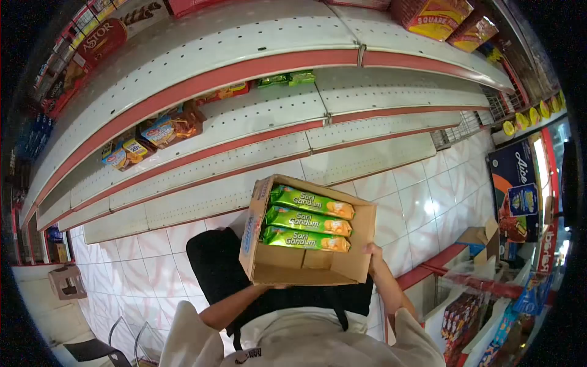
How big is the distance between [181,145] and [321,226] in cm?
34.9

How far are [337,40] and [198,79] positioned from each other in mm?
169

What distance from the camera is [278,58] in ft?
0.569

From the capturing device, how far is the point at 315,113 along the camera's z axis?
37.0cm

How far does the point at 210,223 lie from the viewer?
97.9 centimetres

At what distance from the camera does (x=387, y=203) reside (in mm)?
1034

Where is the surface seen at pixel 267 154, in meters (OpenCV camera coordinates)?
(-0.069, -0.097, 0.598)

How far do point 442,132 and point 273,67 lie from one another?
1536 millimetres

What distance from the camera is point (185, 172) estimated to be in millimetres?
578

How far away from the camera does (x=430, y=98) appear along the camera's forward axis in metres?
0.389

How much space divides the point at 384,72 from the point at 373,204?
1.138 feet

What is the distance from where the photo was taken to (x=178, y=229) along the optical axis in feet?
3.162

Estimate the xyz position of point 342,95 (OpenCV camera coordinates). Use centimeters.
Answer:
(12.2, -20.2, 37.7)

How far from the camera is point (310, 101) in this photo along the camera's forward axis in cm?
37.5

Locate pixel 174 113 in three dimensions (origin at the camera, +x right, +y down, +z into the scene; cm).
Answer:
(-21.0, -13.0, 28.1)

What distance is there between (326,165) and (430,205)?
2.965ft

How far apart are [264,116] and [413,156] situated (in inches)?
37.62

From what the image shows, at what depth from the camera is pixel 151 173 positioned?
0.373 metres
